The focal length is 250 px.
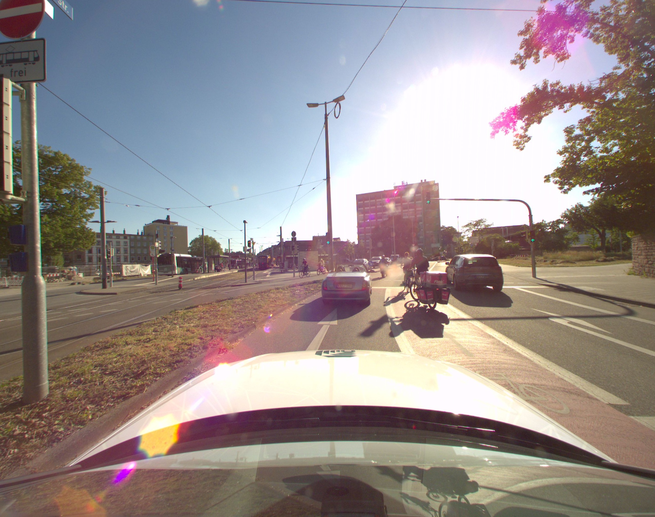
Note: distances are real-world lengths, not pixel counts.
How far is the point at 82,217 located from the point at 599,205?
6225 cm

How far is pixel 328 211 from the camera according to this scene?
53.7 ft

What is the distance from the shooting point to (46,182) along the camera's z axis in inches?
102

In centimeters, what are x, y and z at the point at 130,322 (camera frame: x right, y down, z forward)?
(-558, 180, 680)

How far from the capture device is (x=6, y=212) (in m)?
32.3

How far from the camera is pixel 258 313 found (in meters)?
6.53

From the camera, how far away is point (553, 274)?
1692 cm

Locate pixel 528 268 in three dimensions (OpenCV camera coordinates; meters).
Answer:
(17.95, 1.07, 22.45)

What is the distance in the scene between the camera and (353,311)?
730cm

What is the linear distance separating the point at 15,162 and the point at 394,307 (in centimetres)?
772

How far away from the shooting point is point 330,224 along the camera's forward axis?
16382 millimetres

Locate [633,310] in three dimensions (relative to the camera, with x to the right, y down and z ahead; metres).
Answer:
(8.26, 1.44, 6.71)

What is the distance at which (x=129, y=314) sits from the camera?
8086mm

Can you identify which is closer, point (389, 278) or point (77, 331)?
point (77, 331)

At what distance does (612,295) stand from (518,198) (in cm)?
991

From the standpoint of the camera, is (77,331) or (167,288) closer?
(77,331)

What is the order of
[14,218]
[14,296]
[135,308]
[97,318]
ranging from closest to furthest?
[97,318]
[135,308]
[14,296]
[14,218]

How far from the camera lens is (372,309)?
7433 mm

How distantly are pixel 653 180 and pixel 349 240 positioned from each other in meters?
44.2

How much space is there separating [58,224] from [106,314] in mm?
42201

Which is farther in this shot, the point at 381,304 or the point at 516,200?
the point at 516,200

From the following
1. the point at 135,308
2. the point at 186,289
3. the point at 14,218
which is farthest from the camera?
the point at 14,218

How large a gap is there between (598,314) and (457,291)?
473 cm
